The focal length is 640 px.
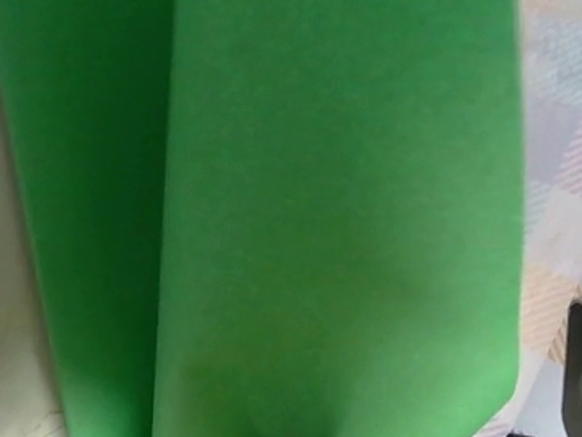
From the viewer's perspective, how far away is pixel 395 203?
0.252 feet

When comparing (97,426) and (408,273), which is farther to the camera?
(97,426)

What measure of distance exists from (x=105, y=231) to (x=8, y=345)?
0.021 meters

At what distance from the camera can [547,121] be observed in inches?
11.00

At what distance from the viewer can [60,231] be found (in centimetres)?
8.6

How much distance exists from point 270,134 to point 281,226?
12 millimetres

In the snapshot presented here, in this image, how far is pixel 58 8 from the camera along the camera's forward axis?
75 mm

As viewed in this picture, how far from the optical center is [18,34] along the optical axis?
7.2cm

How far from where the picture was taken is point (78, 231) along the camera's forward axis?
8.8 cm

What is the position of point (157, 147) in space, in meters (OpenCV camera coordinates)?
(-0.019, -0.010, 0.092)

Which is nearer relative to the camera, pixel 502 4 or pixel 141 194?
pixel 502 4

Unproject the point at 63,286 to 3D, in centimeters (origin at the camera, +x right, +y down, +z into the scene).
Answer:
(-3.2, 1.0, 8.9)

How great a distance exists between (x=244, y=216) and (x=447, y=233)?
0.025 meters

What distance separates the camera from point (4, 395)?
8.9 centimetres

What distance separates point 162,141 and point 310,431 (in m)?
0.047

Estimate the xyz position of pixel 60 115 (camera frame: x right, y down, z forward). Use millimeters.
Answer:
(-29, -13, 80)

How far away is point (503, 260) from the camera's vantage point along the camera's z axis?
0.080 meters

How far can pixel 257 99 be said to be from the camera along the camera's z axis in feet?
0.235

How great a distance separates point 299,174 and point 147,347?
4.7 centimetres

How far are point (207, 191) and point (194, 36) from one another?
1.8 cm
